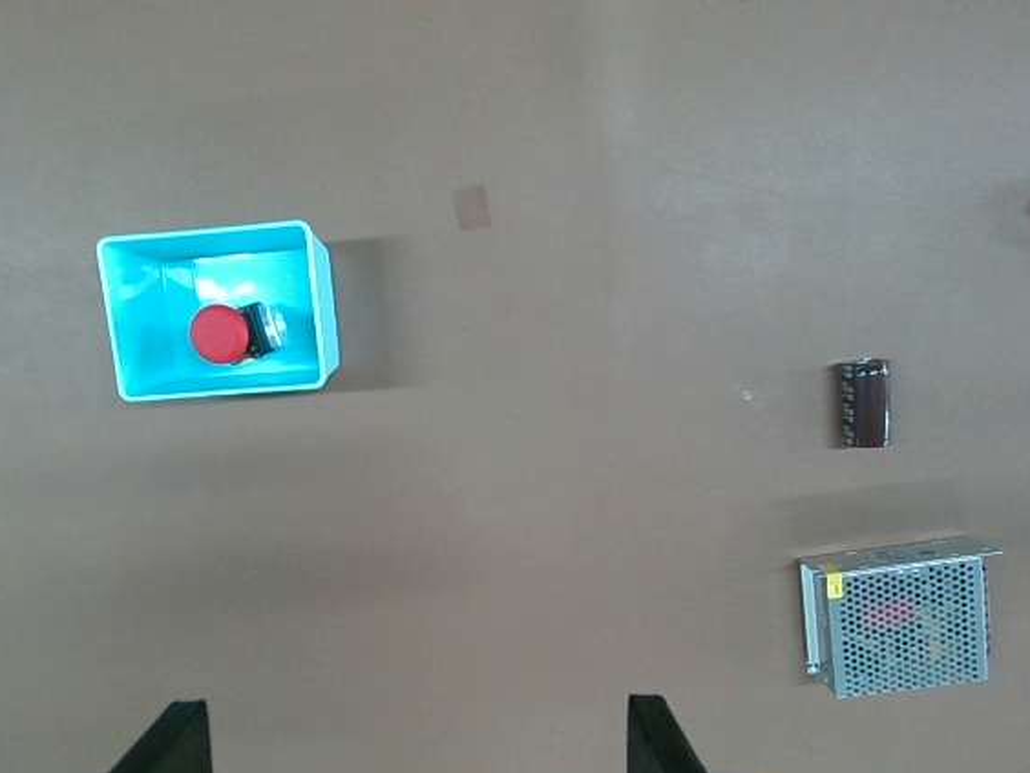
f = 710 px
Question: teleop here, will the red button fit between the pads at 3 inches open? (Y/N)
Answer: Y

